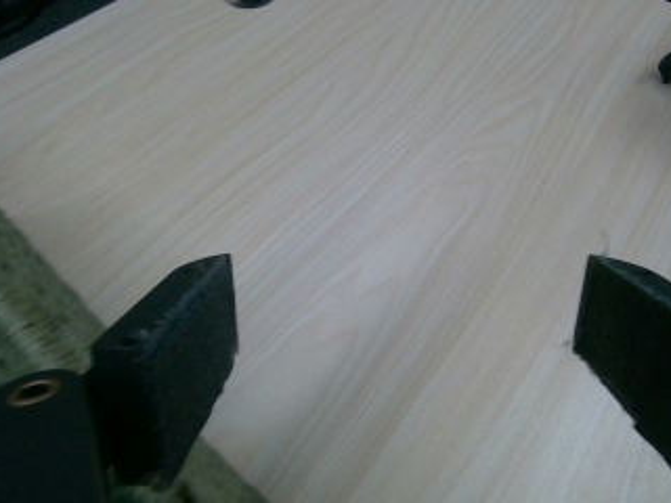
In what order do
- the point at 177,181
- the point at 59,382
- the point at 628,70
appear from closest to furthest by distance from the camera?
the point at 59,382, the point at 177,181, the point at 628,70

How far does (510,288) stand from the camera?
26.5cm

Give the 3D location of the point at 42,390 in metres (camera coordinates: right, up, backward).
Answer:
(-0.041, -0.019, -0.066)

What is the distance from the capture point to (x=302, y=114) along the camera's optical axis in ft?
1.131

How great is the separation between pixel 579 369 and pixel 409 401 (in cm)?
9.6

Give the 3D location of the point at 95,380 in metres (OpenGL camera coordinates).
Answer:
(-0.034, -0.018, -0.067)

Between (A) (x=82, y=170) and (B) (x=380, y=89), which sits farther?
(B) (x=380, y=89)

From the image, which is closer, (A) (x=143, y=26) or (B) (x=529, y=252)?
(B) (x=529, y=252)

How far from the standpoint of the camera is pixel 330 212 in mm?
296

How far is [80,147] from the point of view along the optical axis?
33.1 cm

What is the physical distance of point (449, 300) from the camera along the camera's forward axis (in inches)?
10.32

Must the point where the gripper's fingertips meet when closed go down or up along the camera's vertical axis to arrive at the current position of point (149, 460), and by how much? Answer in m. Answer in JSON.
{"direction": "down", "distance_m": 0.023}

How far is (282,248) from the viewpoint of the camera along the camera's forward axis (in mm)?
284

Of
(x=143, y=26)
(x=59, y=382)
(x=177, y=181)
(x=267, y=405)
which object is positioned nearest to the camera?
(x=59, y=382)

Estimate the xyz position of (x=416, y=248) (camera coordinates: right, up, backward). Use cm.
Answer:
(5.0, 0.2, -28.1)

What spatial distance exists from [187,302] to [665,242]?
1.023 ft

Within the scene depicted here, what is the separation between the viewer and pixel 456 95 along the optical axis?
35.3 cm

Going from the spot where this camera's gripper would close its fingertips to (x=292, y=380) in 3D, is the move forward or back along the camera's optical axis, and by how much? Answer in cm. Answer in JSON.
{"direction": "forward", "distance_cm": 12.9}

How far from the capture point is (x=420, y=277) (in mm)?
270

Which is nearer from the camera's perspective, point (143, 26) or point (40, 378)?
point (40, 378)

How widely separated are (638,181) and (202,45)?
1.177ft

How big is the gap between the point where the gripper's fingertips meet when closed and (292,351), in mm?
150

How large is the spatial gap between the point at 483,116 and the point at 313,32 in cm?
16.9

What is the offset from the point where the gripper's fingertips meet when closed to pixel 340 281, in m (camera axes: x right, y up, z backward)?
(-0.014, -0.010, -0.158)

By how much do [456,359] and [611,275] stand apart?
171mm

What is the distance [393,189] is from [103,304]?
0.188 m

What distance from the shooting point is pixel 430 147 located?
0.324 m
